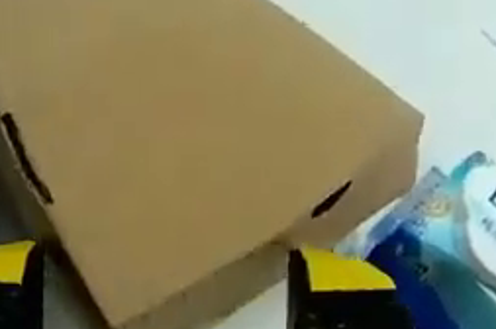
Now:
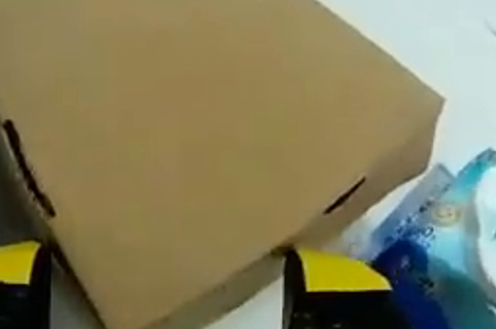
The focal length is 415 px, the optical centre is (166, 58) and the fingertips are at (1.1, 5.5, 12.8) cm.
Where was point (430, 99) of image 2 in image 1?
[411, 115]
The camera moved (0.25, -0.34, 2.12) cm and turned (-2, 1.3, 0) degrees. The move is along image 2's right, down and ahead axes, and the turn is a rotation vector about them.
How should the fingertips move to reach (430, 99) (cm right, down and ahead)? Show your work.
Match in image 1: (411, 115)
Lens distortion: too large to triangulate
Estimated depth ≈ 13.6 cm
Right of the camera ≈ 10.1 cm
Down from the camera ≈ 1.6 cm
Offset = (right, down, depth) − fingertips = (10.1, 1.6, 13.6) − (1.1, 5.5, 12.8) = (9.0, -3.9, 0.8) cm
If I closed now, would that point be between the fingertips? no
